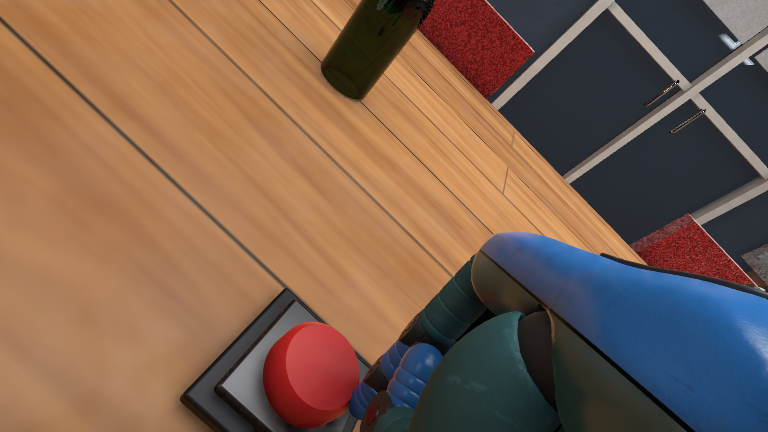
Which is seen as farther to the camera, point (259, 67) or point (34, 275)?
point (259, 67)

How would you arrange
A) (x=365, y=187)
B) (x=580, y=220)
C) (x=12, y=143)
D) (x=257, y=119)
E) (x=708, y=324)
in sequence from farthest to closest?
1. (x=580, y=220)
2. (x=365, y=187)
3. (x=257, y=119)
4. (x=12, y=143)
5. (x=708, y=324)

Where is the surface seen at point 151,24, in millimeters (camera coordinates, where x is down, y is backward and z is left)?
(-139, -266, 169)

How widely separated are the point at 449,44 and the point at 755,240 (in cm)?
329.0

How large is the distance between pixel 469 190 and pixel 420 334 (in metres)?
0.347

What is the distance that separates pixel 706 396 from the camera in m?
0.047

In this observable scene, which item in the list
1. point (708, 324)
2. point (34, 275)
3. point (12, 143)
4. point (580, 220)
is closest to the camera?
point (708, 324)

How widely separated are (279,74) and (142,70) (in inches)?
4.95

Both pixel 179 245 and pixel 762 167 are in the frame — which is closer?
pixel 179 245

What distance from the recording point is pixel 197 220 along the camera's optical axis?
0.195 metres

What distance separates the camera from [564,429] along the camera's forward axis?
6.8cm

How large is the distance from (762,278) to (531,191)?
2456 millimetres

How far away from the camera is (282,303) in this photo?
188 millimetres

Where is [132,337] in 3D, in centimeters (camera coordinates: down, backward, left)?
(4.8, -14.5, 10.0)

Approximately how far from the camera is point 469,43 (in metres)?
0.846

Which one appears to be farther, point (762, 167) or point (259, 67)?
point (762, 167)

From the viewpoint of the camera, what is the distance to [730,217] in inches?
107.73

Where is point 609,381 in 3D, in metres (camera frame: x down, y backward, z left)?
(0.026, -0.057, -0.035)

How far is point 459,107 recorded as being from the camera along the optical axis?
680 mm

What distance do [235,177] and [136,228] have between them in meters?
0.069

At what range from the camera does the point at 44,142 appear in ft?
0.554

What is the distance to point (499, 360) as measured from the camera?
0.077 meters

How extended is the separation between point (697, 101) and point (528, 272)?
3192 mm
